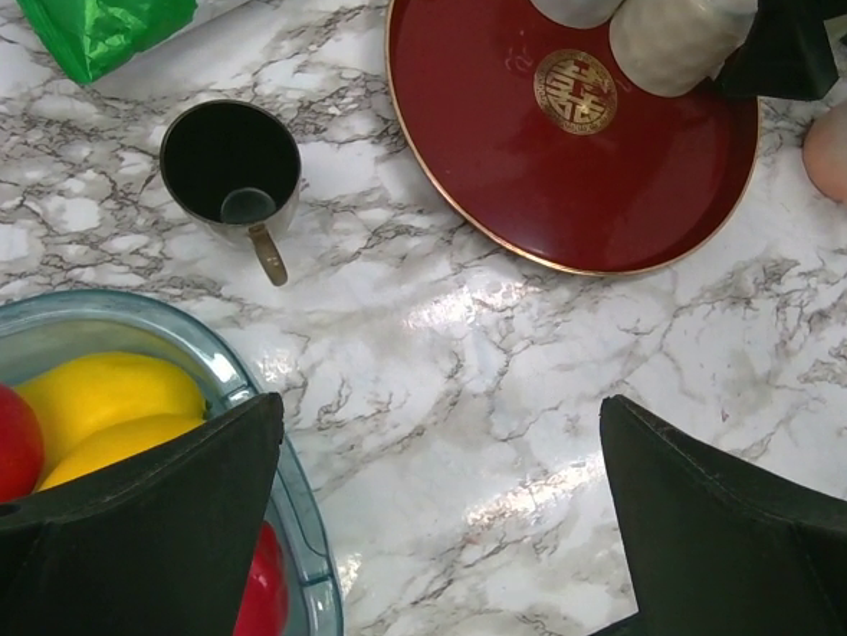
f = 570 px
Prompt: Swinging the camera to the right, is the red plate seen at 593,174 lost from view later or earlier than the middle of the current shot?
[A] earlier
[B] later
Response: [B] later

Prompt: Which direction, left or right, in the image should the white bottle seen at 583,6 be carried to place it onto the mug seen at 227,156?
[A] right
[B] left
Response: [B] left

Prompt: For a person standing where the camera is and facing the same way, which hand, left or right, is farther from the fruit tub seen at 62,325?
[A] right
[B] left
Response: [A] right

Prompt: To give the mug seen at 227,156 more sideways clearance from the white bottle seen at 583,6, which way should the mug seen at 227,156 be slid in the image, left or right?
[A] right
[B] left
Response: [B] left

